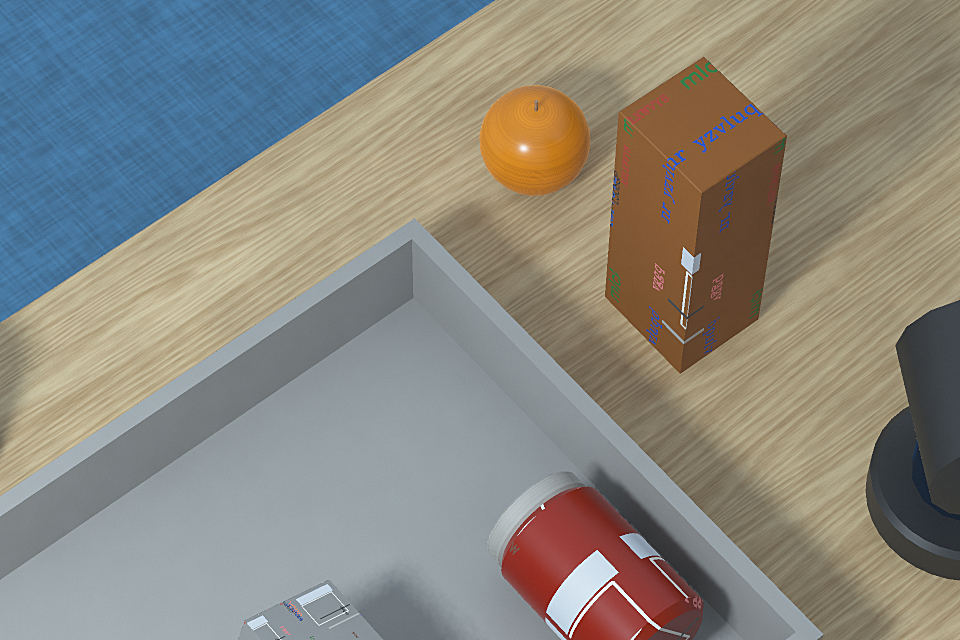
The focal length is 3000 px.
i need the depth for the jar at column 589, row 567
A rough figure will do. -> Looks like 1.9 meters.
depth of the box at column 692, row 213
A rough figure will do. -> Roughly 1.9 meters.
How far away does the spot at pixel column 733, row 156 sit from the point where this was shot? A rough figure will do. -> 1.9 meters.
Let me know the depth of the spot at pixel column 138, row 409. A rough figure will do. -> Estimated at 1.9 meters.
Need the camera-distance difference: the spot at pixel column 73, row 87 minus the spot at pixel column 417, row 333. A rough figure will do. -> About 1.1 meters.
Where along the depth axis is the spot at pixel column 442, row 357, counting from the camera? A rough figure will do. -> Roughly 2.0 meters from the viewpoint.
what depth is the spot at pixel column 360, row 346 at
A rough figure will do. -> I'd estimate 2.0 meters.
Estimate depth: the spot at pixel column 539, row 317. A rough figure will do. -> I'd say 2.1 meters.
